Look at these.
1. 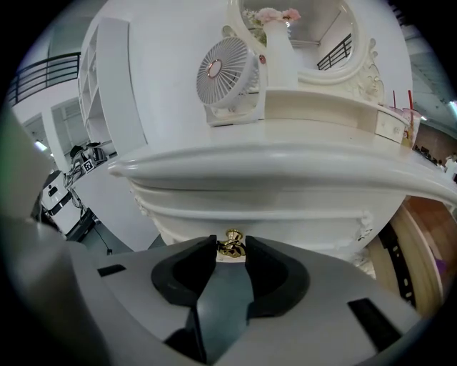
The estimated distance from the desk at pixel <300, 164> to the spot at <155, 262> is 9.8 cm.
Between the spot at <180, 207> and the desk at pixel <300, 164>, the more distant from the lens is the spot at <180, 207>.
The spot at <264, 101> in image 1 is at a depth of 15.4 cm.
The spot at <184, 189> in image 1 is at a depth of 9.9 cm.
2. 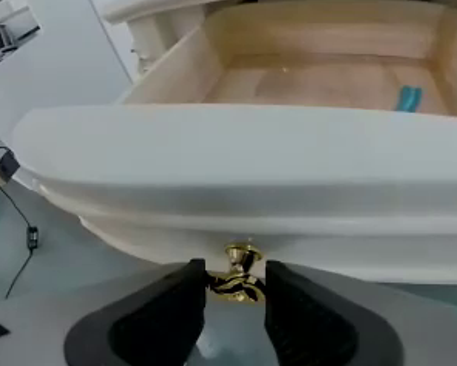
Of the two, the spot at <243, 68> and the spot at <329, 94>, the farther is the spot at <243, 68>.
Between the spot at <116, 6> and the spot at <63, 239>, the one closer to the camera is the spot at <116, 6>.
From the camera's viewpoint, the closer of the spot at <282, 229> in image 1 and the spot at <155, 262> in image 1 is the spot at <155, 262> in image 1.
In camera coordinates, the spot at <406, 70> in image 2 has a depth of 22.8 cm.
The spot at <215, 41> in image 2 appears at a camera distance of 27.2 cm.
